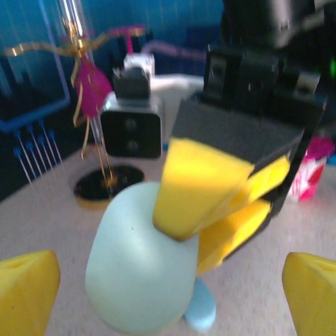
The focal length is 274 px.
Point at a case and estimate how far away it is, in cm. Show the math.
Pixel: (141, 259)
Edges: (93, 242), (195, 274)
Size in pixels = √((195 − 93)² + (274 − 242)²) = 107 px
Physical size ≈ 4.0 cm
Depth = focal length × physical size / size in pixels = 274 × 4.0 / 107 = 10.2 cm
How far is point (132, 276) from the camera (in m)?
0.093
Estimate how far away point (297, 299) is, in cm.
8.1
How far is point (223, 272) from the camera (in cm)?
37.4
